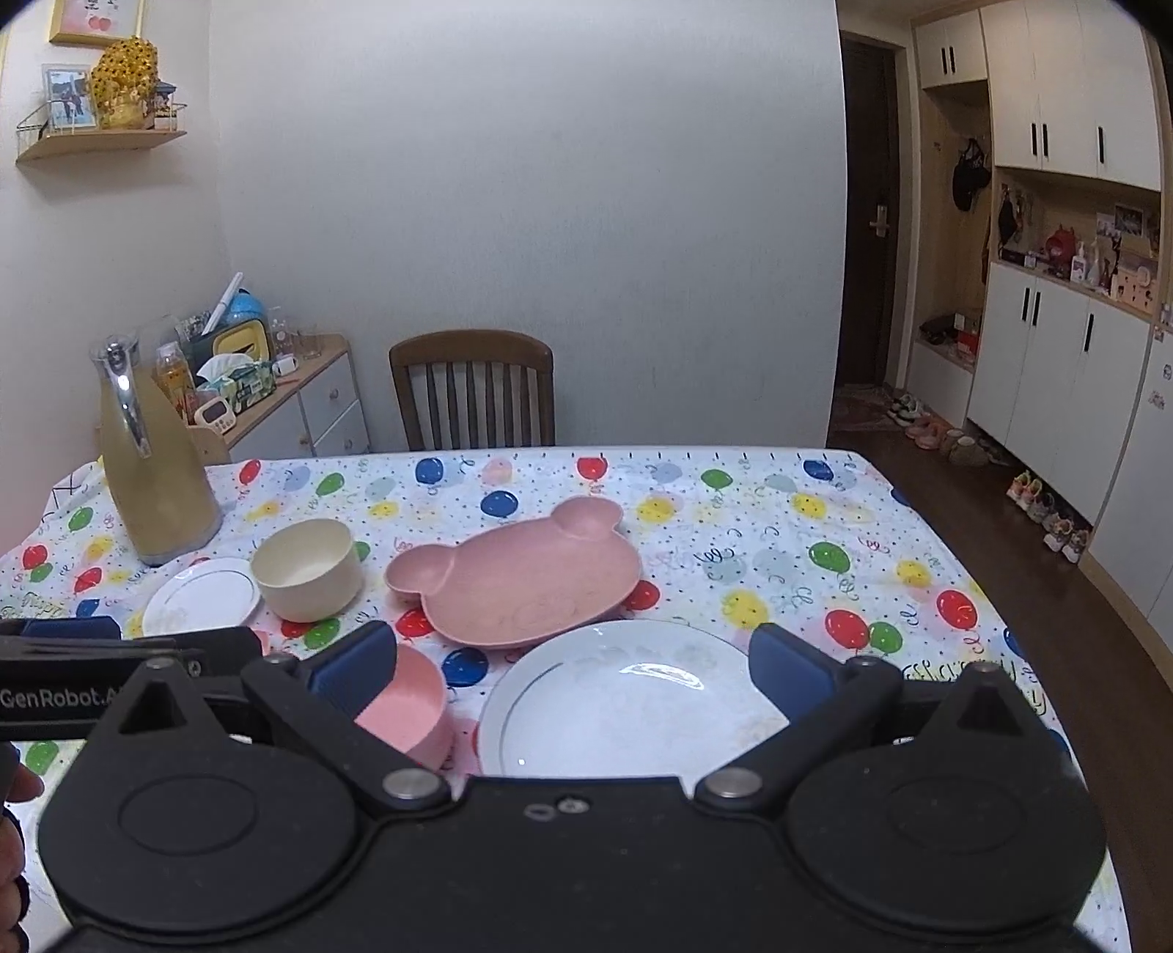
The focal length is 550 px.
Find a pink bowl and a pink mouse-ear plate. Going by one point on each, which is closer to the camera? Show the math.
Pink bowl: pixel (409, 716), depth ≈ 37.2 cm
Pink mouse-ear plate: pixel (531, 580), depth ≈ 51.6 cm
Comparison: 37.2 < 51.6
Closer: pink bowl
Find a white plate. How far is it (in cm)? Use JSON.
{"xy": [608, 699], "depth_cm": 39.0}
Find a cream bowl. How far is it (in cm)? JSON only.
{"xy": [307, 590], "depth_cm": 44.5}
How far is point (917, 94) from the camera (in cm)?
189.1
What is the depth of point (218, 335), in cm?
99.3
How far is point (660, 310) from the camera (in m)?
1.286
